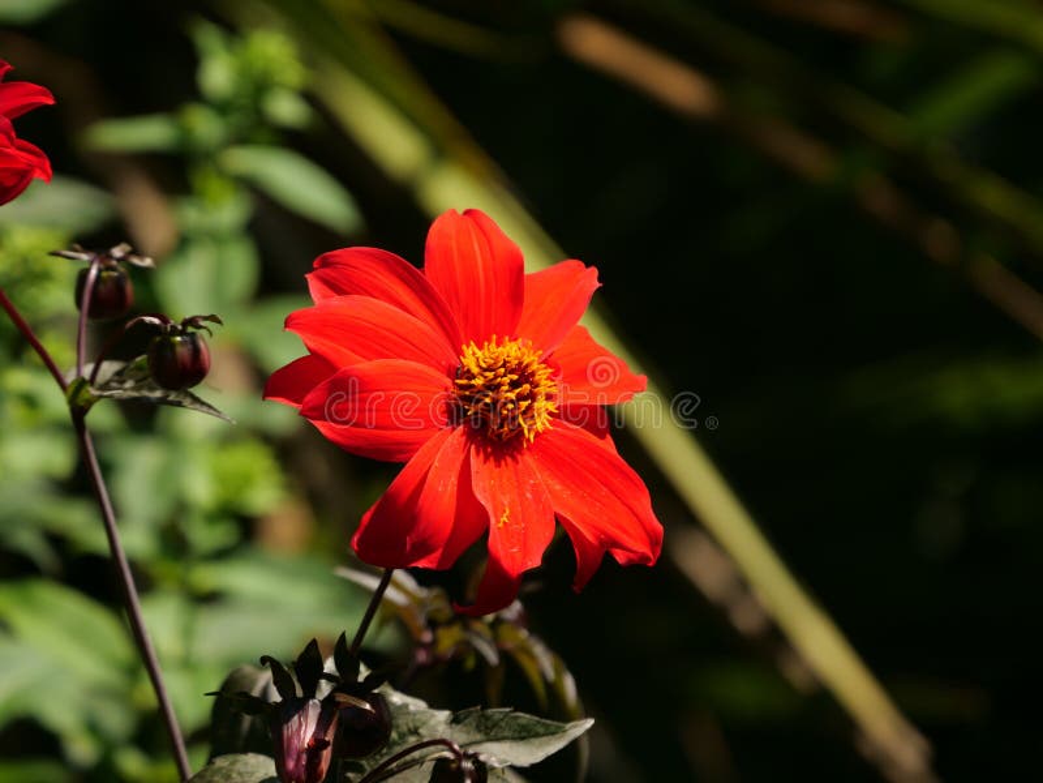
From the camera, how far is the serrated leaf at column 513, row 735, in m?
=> Roughly 0.307m from the viewpoint.
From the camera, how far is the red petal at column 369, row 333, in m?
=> Roughly 0.321m from the viewpoint.
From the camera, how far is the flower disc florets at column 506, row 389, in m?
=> Roughly 0.342m from the viewpoint.
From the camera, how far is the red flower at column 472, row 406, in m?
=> Roughly 0.337m from the viewpoint.
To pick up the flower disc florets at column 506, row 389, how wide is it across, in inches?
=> Best guess: 0.9in.
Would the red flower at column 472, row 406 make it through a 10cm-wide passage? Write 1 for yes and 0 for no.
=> 1
